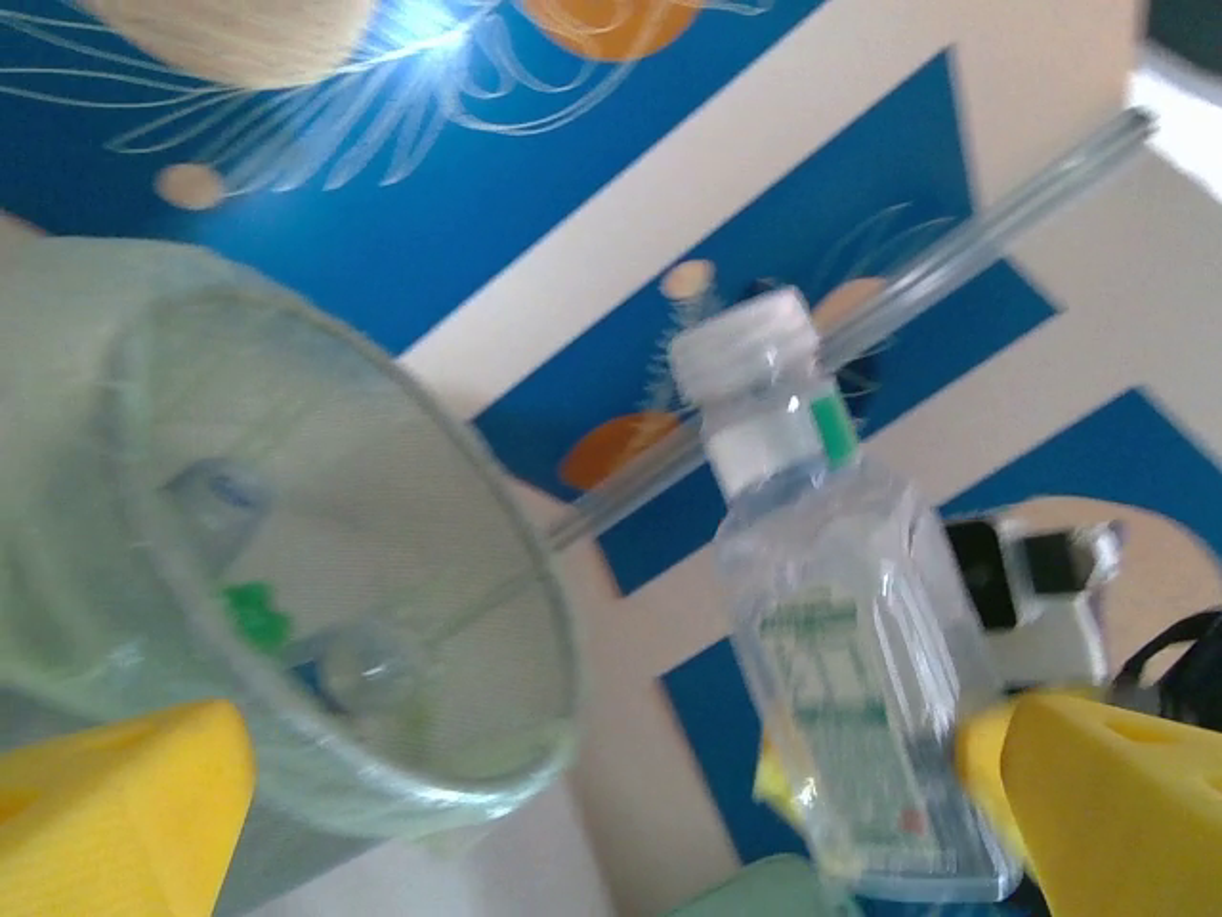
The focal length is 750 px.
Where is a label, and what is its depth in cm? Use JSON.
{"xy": [812, 639], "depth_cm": 19.2}
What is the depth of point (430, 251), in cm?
61.8
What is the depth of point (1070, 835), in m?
0.08
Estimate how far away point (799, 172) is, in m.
0.71
